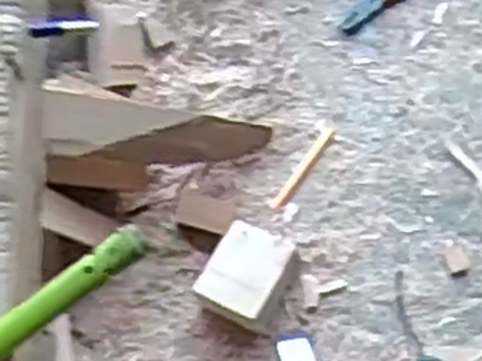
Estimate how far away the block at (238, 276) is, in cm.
124.1
